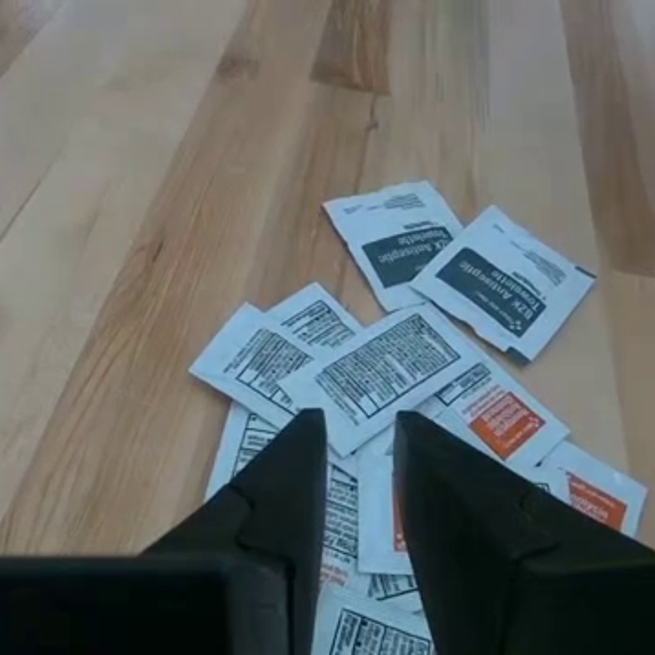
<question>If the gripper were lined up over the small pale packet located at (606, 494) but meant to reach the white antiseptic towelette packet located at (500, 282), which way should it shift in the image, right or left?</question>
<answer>Left.</answer>
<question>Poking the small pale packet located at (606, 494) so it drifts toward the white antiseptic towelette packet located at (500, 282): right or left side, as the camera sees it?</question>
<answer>Right.</answer>
